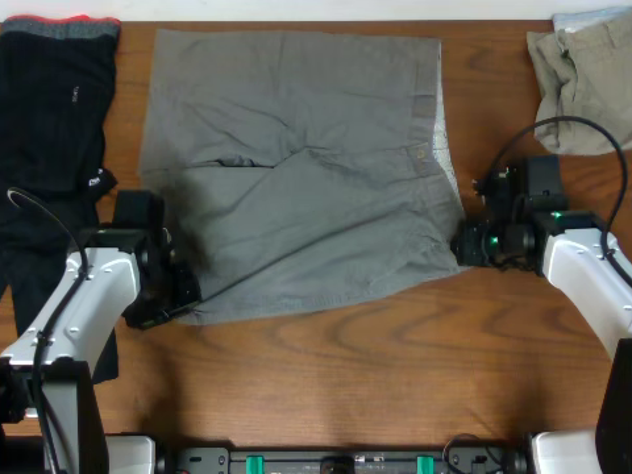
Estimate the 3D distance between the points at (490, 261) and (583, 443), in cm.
28.8
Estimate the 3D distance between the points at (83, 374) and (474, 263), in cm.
53.5
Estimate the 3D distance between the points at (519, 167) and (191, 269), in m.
0.434
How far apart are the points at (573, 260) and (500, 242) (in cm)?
18.0
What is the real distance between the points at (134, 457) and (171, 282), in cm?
21.6
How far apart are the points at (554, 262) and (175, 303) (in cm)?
46.1
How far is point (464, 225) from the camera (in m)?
0.806
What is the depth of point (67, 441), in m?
0.429
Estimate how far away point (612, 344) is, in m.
0.504
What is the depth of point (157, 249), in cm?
67.0
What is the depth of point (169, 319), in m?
0.799
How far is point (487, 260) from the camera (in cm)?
80.5
